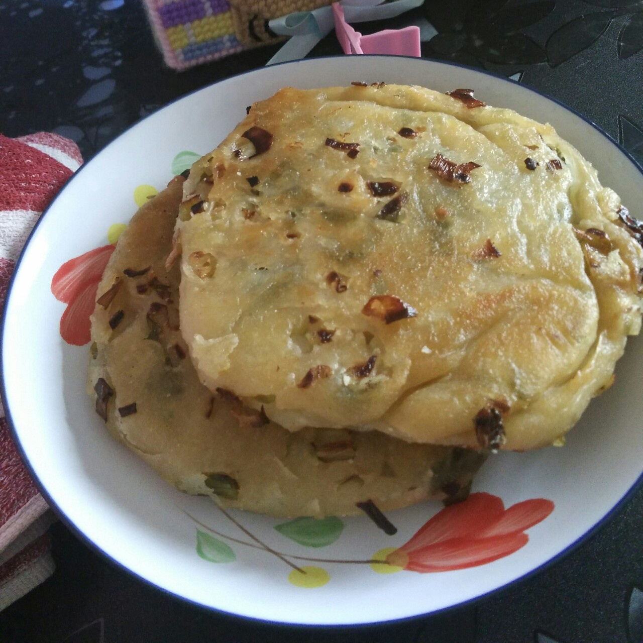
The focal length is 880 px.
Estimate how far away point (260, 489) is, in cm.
28.1
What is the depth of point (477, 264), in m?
0.270
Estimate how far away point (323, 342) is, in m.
0.262
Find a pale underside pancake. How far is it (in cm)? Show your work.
Location: (220, 422)
Opposite edges: (94, 312), (390, 509)
Apparent size = sqrt((390 - 94)**2 + (509 - 312)**2) = 356 px
True size ~ 11.5 cm
Distance = focal length * true size / apparent size = 880 * 11.5 / 356 = 28.4 cm
